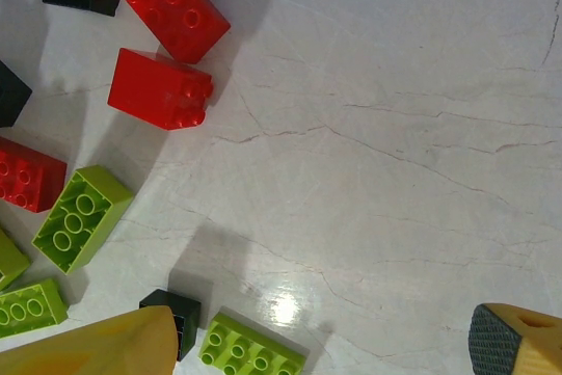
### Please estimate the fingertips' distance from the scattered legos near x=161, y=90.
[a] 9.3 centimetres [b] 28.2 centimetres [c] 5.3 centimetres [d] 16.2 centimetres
[d]

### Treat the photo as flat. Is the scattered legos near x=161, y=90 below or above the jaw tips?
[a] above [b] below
[a]

